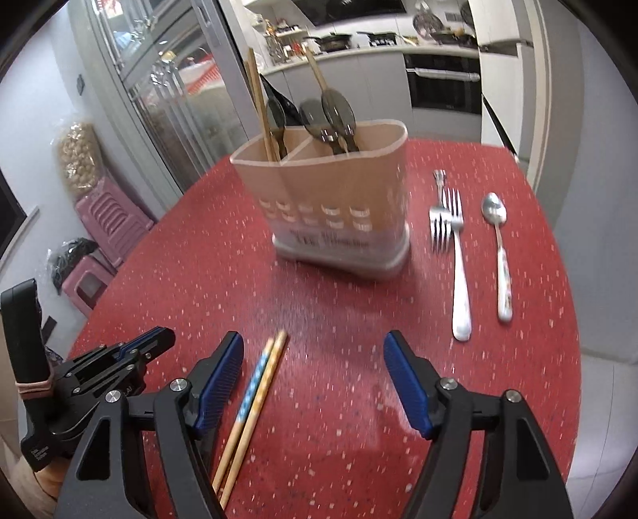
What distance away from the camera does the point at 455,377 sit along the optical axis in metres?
0.155

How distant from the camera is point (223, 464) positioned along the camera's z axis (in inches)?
5.82

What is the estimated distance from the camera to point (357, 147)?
19.7 centimetres

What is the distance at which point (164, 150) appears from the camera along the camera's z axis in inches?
33.95

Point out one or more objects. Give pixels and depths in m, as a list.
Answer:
- spoon (499, 248): 0.204 m

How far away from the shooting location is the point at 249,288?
0.275 m

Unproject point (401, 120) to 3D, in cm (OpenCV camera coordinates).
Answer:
(68.5, -116.6, 153.1)

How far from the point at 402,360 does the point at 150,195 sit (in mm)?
1373

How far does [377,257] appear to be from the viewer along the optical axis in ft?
0.711

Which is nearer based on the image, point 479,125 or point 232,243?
point 232,243

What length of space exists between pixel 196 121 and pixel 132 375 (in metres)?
0.838

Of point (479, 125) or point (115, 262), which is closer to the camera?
point (115, 262)

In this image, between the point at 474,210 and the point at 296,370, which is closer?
the point at 296,370

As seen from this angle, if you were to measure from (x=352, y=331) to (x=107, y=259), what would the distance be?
151.3cm

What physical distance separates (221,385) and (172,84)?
2.973ft

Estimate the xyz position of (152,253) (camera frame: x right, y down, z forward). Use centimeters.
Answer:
(-31.9, -3.9, 41.3)

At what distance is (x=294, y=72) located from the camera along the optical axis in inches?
61.20

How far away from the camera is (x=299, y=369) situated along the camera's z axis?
0.199 meters
